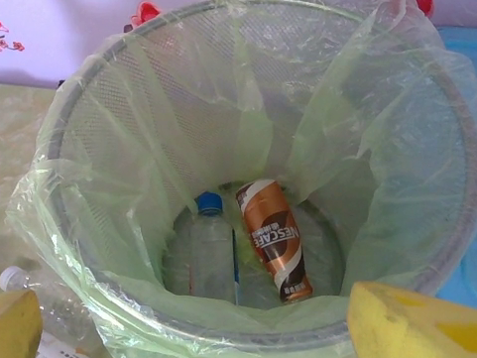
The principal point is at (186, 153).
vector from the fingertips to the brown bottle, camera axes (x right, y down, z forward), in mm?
(96, 57, 338)
